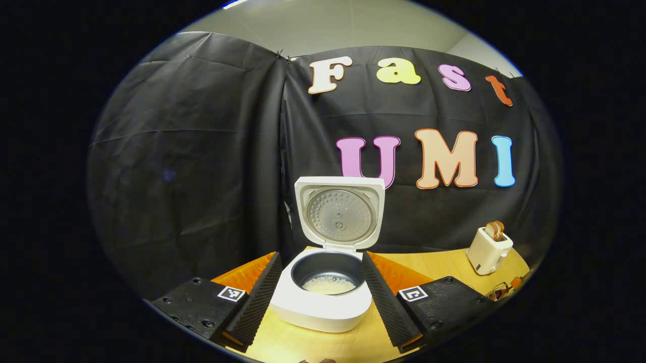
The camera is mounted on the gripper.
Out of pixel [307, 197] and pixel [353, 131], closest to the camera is pixel [307, 197].
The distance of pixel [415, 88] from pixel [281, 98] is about 686 millimeters.
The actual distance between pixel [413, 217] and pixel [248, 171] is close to 794 millimeters.
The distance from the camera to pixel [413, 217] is 675 millimeters.
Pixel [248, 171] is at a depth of 638 millimeters.
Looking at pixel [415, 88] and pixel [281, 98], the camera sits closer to pixel [415, 88].
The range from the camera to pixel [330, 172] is 790 millimeters.
